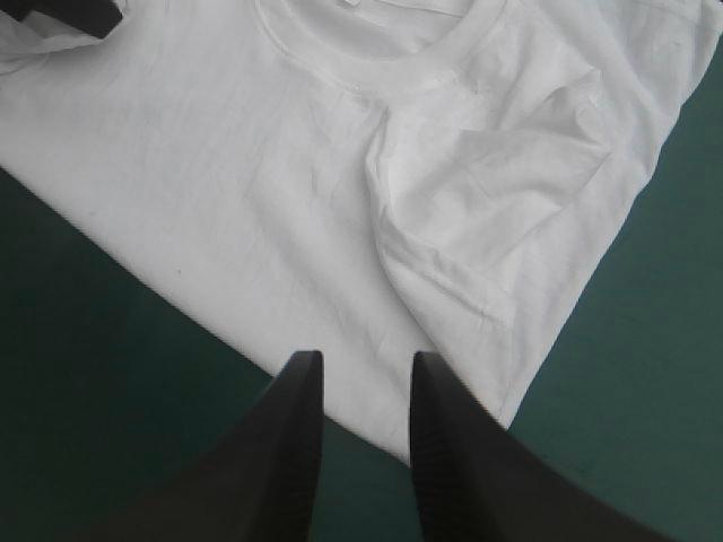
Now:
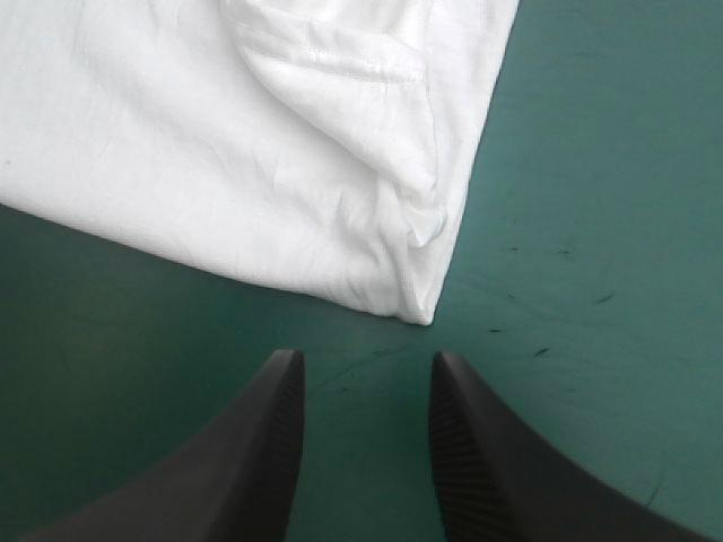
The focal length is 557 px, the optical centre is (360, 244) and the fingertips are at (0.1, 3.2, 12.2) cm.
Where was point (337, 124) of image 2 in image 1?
[439, 337]
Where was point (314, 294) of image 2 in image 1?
[390, 454]
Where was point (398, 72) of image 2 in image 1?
[494, 316]
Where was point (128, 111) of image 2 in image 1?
[278, 255]
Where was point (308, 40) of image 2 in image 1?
[432, 261]
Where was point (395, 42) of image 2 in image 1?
[497, 289]
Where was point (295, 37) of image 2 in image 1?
[422, 256]
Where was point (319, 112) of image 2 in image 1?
[426, 320]
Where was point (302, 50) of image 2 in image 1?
[425, 266]
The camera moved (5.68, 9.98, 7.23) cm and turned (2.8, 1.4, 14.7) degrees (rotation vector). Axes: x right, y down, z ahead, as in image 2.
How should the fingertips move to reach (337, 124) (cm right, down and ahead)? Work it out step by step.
Same point in image 1: (439, 337)
Lens distortion: small
With the camera's turn undone = (439, 337) rotated by (-2.8, -1.4, -14.7) degrees = (450, 343)
Shift in y = 343 − 124 = 219 px
Pixels from centre = 343 − 244 = 99 px
Depth = (focal length × move down − pixels from centre × move ahead) / shift = (557 × 9.98 − 99 × 7.23) / 219 = (5558.86 − 715.77) / 219 = 4843.09 / 219 = 22.1 cm
Right of the camera = (x − centre x) × depth / focal length = (337 − 360) × 22.1 / 557 = -0.9 cm
Down from the camera = (y − centre y) × depth / focal length = (124 − 244) × 22.1 / 557 = -4.8 cm
From the fingertips = (right, down, depth) − fingertips = (-0.9, -4.8, 22.1) − (0.1, 3.2, 12.2) = (-1.0, -8.0, 9.9) cm
If I closed now, would that point be between the fingertips? no
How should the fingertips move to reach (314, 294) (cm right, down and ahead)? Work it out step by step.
Same point in image 1: (390, 454)
Lens distortion: small
With the camera's turn undone = (390, 454) rotated by (-2.8, -1.4, -14.7) degrees = (434, 472)
Shift in y = 472 − 294 = 178 px
Pixels from centre = 472 − 244 = 228 px
Depth = (focal length × move down − pixels from centre × move ahead) / shift = (557 × 9.98 − 228 × 7.23) / 178 = (5558.86 − 1648.44) / 178 = 3910.42 / 178 = 22.0 cm
Right of the camera = (x − centre x) × depth / focal length = (314 − 360) × 22.0 / 557 = -1.8 cm
Down from the camera = (y − centre y) × depth / focal length = (294 − 244) × 22.0 / 557 = 2.0 cm
From the fingertips = (right, down, depth) − fingertips = (-1.8, 2.0, 22.0) − (0.1, 3.2, 12.2) = (-1.9, -1.2, 9.8) cm
If I closed now, would that point be between the fingertips? no
